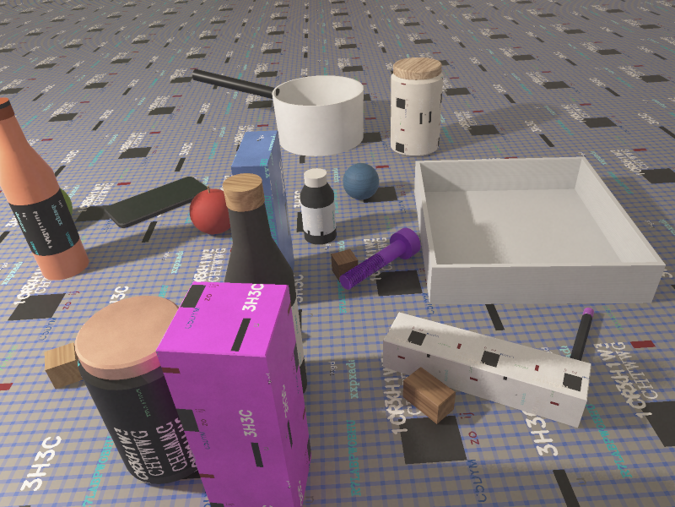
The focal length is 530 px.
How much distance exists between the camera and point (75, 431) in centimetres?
50.6

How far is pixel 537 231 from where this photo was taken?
28.87 inches

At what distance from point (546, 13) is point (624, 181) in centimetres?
120.8

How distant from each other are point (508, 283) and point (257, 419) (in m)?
0.37

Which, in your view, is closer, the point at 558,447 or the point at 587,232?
the point at 558,447

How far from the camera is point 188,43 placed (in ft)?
5.61

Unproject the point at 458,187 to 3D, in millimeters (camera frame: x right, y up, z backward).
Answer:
(190, 104, -830)

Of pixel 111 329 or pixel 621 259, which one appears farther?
pixel 621 259

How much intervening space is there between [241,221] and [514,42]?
1380 millimetres

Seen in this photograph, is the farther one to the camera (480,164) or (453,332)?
(480,164)

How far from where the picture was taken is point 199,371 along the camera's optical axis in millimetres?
320

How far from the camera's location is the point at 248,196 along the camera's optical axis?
39.6 cm

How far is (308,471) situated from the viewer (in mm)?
457

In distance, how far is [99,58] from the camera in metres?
1.61

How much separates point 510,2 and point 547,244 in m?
1.60

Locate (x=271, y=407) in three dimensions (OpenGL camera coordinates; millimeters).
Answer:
(-42, -97, -332)

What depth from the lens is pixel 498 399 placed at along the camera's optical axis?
1.649 ft
